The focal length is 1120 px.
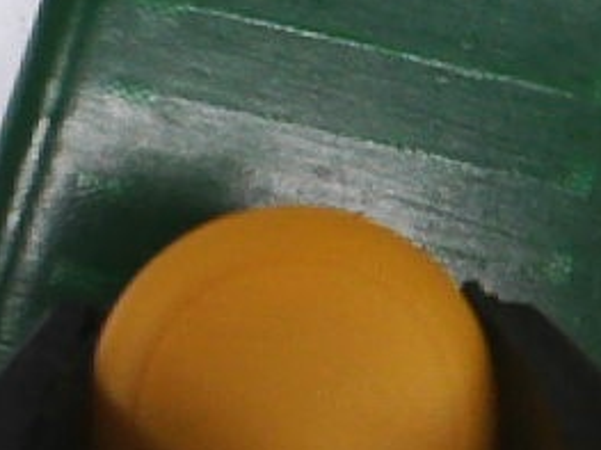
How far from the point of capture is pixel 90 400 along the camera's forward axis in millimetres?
110

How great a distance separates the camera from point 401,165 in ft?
0.596

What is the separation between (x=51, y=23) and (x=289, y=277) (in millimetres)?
87

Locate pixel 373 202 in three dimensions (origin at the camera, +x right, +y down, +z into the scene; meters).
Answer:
(0.012, -0.004, 0.182)

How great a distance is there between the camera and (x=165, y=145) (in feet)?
0.583

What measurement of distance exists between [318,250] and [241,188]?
0.226 ft

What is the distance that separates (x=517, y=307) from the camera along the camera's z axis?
11.9cm

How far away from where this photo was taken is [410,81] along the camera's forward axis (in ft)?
0.596

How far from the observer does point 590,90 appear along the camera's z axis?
0.185 meters

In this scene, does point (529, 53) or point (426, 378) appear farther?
point (529, 53)

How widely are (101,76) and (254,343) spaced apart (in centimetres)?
8.2

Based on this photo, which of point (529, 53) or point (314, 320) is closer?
point (314, 320)

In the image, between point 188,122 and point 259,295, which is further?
point 188,122

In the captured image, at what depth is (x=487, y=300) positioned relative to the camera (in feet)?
0.399

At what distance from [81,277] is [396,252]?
77 millimetres

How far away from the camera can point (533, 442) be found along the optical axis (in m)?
0.102

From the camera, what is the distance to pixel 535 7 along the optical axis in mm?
183

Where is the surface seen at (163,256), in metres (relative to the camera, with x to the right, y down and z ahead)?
(-0.014, 0.003, 0.113)

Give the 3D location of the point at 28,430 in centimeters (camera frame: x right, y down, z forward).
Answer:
(-2.2, 1.7, 9.3)

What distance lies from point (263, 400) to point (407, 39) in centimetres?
9.1
